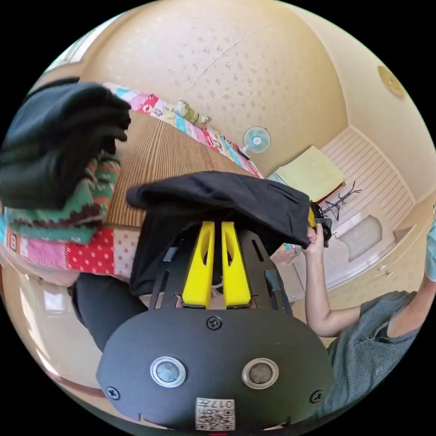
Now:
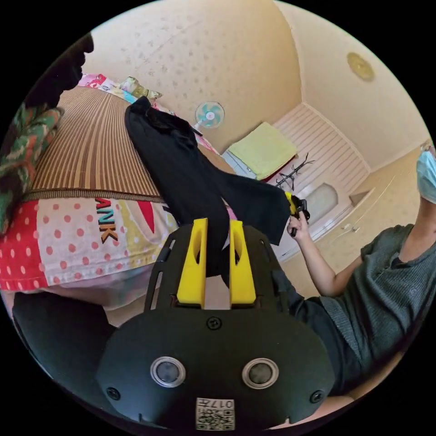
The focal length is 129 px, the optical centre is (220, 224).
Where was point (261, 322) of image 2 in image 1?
on the gripper
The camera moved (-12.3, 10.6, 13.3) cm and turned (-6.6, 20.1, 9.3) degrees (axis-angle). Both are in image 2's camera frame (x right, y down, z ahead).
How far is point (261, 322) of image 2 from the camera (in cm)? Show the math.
Match in image 1: it moves with the camera, so can't triangulate
Depth by eye ≈ 4.6 cm
